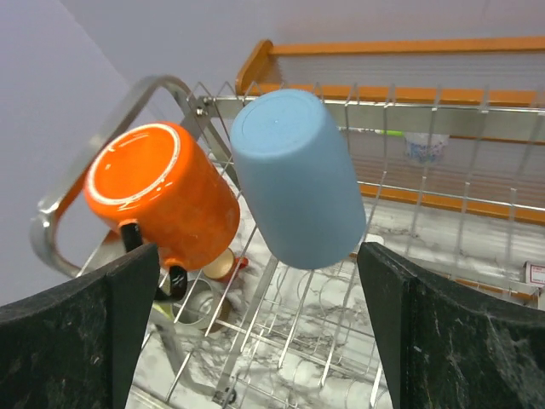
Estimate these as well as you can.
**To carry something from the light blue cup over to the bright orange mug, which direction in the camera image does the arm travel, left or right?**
Left

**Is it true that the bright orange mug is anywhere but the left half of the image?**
No

